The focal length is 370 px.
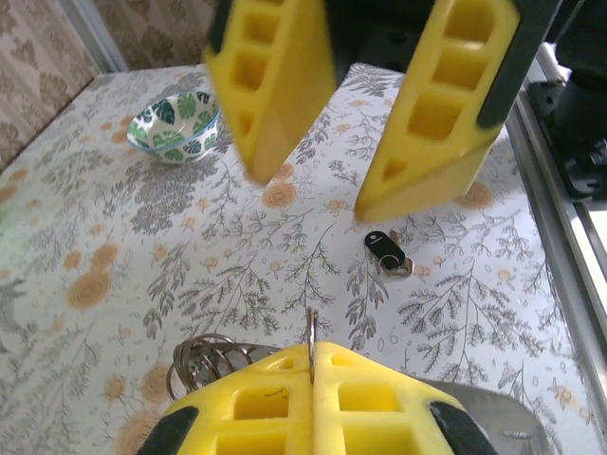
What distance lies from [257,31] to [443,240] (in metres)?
0.28

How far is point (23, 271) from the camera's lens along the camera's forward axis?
1.341ft

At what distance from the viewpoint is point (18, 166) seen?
0.56 metres

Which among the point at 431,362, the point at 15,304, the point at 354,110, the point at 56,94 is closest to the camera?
the point at 431,362

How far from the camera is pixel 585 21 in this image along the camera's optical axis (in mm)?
309

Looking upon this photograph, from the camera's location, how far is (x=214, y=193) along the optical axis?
0.44m

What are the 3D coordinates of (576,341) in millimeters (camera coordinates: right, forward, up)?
(197, 267, -83)

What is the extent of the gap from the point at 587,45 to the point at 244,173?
0.36 meters

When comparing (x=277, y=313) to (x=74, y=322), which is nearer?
(x=277, y=313)

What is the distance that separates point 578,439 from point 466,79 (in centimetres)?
25.6

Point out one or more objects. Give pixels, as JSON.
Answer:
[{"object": "thin metal ring", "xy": [310, 332]}]

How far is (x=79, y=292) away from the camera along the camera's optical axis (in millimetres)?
376

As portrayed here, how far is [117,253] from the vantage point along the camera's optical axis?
1.320ft

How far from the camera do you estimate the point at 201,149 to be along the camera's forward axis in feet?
1.50

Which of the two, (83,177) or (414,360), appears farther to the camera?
(83,177)

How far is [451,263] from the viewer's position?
12.83 inches

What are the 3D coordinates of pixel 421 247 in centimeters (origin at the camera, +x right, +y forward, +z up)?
(10.7, 34.3, -1.8)

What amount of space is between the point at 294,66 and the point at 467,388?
249 millimetres
